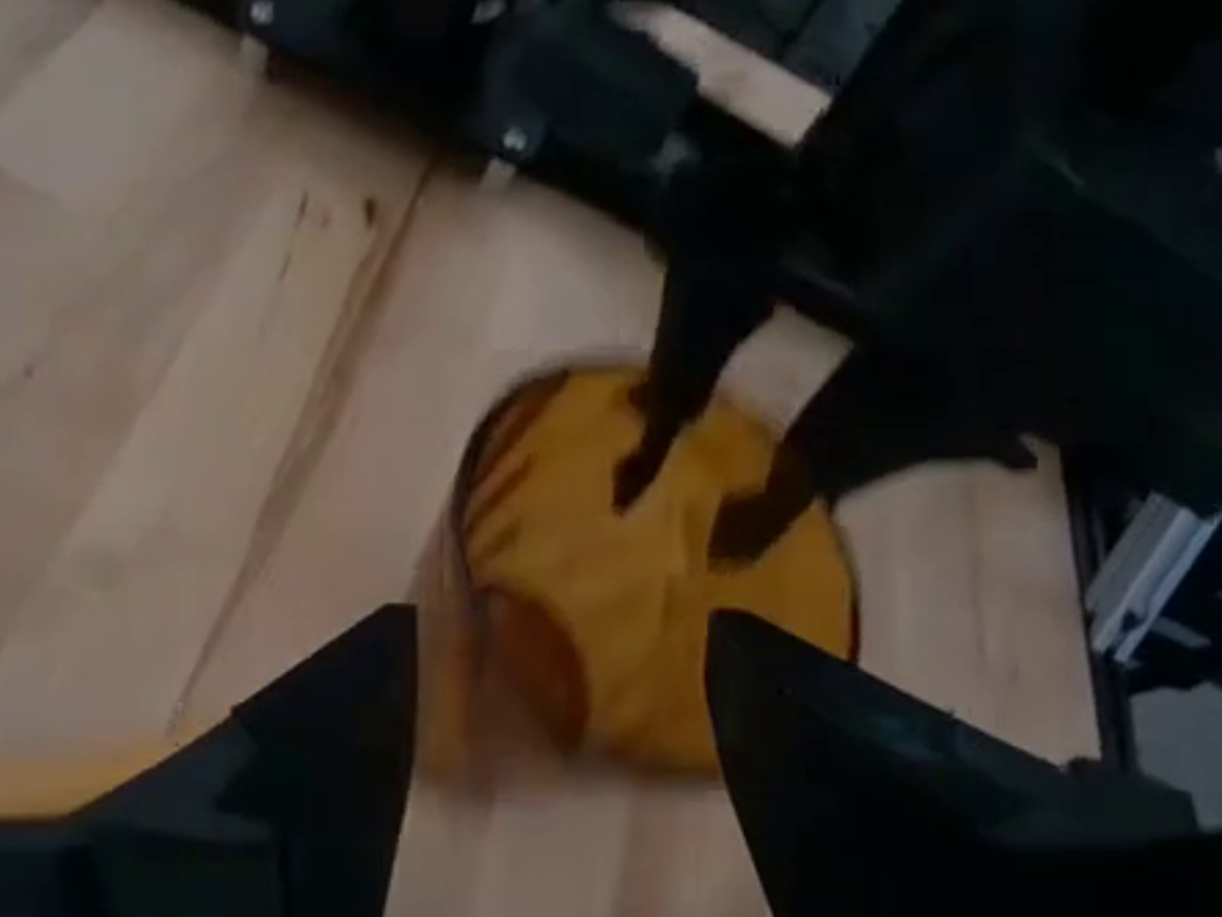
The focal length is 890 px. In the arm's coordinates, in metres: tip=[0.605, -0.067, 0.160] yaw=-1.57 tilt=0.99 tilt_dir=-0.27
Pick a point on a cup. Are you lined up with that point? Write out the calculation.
Cup: pixel (653, 590)
Going straight down, the gripper lands at: (316, 886)
Error right in the image: about 0.065 m
Error up in the image: about 0.063 m
Image right, in the arm's axes = (cos(yaw), sin(yaw)) = (cos(-1.57), sin(-1.57)) = (0.001, -1.000)
Image up, in the arm's axes = (-sin(yaw), cos(yaw)) = (1.000, 0.001)
Move = error right * image right + error up * image up = 0.065 * (0.001, -1.000) + 0.063 * (1.000, 0.001) = (0.063, -0.065) m
Goal = tip + move = (0.605, -0.067) + (0.063, -0.065) = (0.668, -0.132) m
Length of the move = sqrt(0.063^2 + (-0.065)^2) = 0.091 m
Lined up (within 0.02 m)? 0.091 >= 0.02, so no
